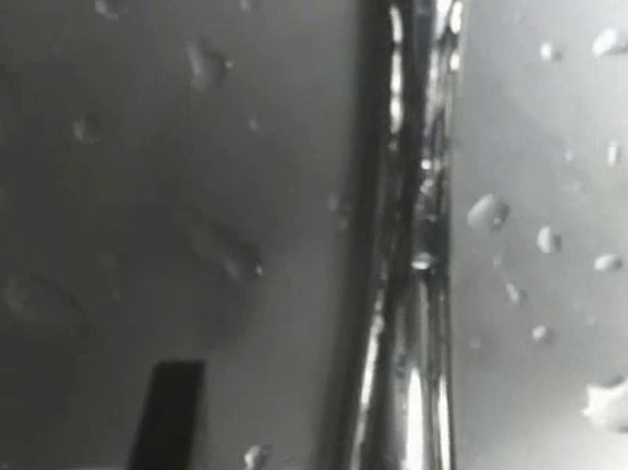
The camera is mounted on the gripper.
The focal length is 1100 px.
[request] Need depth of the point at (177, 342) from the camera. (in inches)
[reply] The camera is 7.1 inches from the point at (177, 342).
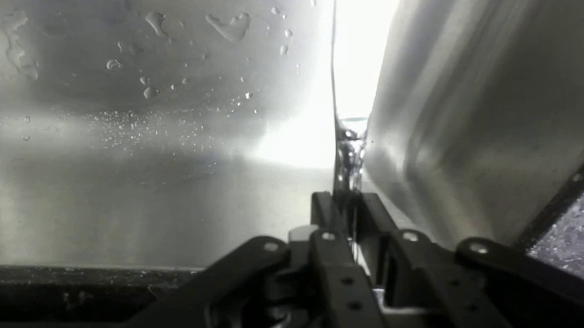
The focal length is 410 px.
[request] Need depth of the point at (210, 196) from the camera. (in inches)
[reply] The camera is 12.2 inches from the point at (210, 196).
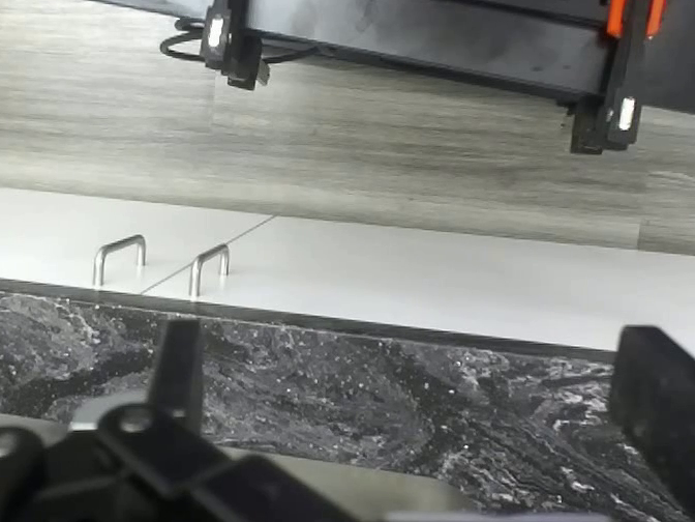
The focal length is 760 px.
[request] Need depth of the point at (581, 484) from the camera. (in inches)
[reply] The camera is 19.1 inches from the point at (581, 484).
